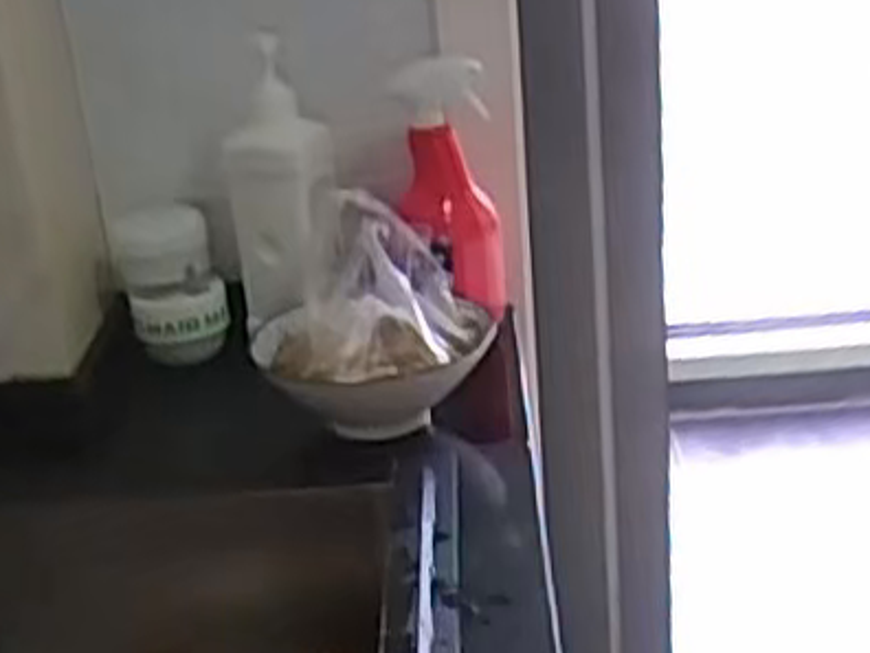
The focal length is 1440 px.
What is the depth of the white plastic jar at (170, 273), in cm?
128.6
